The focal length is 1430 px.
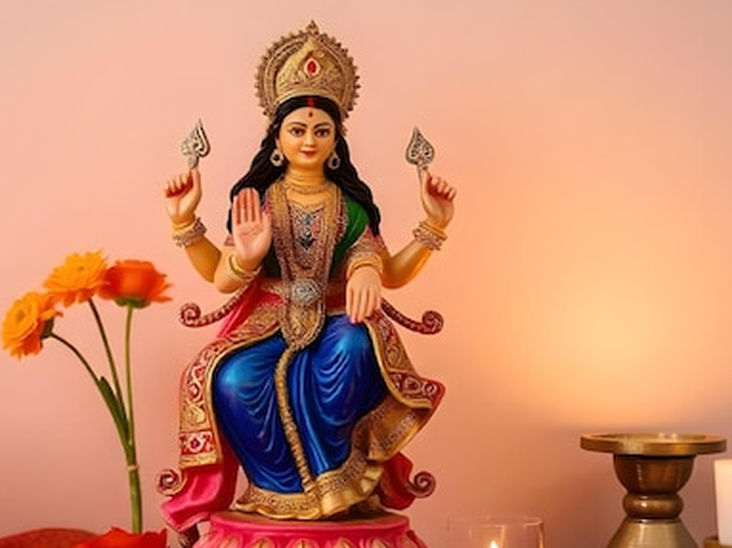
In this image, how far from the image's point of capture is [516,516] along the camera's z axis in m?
1.60

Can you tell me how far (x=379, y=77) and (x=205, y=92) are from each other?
219 millimetres

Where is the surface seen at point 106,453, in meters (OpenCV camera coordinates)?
(-0.32, 0.22, 1.75)

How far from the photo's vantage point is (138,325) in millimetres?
1764

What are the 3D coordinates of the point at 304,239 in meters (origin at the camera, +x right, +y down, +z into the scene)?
(-0.06, -0.04, 1.47)

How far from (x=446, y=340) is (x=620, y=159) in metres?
0.32

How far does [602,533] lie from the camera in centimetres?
177

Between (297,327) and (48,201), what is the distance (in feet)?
1.61

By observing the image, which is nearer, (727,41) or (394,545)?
(394,545)

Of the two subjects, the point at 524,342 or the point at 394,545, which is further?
the point at 524,342

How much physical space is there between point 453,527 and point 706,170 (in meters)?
0.58

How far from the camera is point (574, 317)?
1.81 m

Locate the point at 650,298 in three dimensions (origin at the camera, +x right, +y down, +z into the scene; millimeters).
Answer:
(355, 31, 1811)

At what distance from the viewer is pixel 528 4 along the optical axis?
1.83 metres

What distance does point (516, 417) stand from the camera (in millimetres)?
1784

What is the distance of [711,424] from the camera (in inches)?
70.6

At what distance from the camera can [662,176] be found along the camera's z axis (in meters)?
1.82

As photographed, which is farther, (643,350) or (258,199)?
(643,350)

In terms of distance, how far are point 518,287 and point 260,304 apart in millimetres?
448

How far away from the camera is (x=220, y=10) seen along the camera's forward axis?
181 cm

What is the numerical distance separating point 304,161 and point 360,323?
0.19 m
